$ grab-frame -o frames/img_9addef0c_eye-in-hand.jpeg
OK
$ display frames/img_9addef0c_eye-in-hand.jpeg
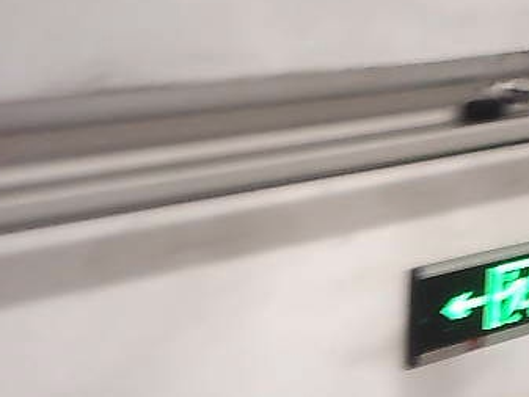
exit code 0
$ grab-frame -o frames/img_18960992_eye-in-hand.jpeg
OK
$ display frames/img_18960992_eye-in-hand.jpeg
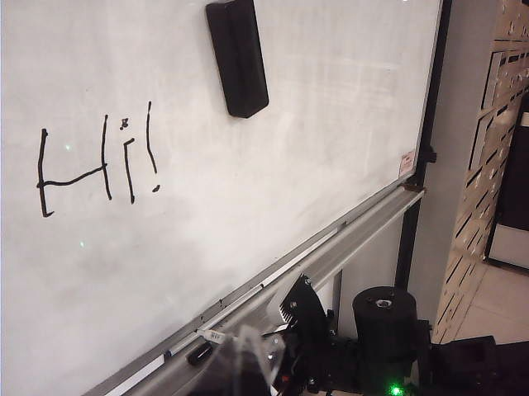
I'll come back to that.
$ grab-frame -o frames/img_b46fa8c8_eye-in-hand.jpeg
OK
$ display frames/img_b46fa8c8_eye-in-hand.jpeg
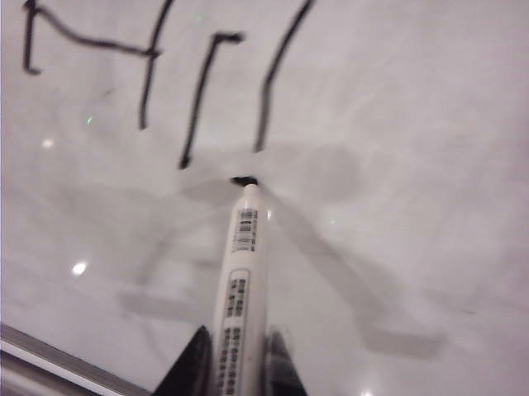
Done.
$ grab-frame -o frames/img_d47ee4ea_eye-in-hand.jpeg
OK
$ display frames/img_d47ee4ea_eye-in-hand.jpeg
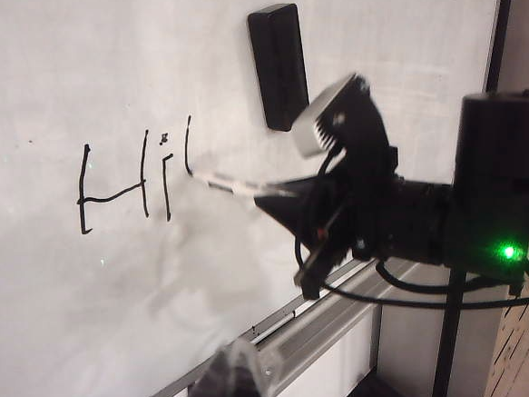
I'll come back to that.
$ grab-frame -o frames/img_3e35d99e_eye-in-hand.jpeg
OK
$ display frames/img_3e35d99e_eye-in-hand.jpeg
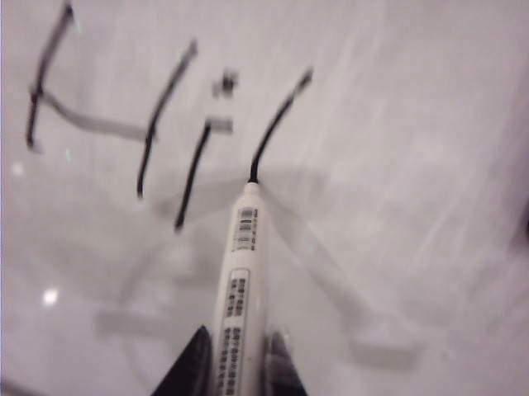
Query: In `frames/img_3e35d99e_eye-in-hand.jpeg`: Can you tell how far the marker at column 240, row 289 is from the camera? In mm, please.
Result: 109 millimeters
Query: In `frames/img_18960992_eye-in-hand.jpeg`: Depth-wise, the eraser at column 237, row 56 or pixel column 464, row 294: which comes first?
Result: The eraser at column 237, row 56
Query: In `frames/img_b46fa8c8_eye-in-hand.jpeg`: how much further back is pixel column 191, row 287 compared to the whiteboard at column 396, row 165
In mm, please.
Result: 65 millimeters
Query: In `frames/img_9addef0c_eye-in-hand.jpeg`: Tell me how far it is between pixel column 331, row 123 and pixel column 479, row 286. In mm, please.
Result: 569 millimeters
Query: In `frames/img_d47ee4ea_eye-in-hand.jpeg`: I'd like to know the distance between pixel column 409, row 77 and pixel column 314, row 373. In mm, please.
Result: 952 millimeters
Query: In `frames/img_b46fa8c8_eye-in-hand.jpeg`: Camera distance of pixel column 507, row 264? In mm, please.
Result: 170 millimeters
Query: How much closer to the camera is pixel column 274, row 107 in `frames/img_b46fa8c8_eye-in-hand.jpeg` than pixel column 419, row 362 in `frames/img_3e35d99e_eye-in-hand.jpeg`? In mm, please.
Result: 50 millimeters
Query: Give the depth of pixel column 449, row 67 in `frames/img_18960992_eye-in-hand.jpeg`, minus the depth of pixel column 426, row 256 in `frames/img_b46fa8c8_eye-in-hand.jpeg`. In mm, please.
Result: 815 millimeters
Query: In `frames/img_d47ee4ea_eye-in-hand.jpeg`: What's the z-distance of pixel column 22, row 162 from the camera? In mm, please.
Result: 291 millimeters
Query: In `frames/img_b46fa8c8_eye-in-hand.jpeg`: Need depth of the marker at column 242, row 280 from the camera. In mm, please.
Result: 111 millimeters
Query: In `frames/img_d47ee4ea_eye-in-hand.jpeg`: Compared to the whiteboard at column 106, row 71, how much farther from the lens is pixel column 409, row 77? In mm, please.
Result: 388 millimeters
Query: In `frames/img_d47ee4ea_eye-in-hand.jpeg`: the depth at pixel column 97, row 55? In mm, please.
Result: 311 millimeters
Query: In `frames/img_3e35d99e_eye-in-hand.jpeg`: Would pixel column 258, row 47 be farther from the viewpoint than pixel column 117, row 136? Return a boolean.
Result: False
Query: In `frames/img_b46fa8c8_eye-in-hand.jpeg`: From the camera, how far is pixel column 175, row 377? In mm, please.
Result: 77 millimeters
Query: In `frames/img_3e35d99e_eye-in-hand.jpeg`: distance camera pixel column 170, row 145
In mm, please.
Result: 173 millimeters
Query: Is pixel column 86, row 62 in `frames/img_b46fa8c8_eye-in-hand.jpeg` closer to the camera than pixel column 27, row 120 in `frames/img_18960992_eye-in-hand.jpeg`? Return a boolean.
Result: True
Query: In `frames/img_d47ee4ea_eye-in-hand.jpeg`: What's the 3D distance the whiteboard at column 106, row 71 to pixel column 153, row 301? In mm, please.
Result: 222 millimeters
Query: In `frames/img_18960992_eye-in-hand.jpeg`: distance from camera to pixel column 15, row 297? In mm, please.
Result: 313 millimeters
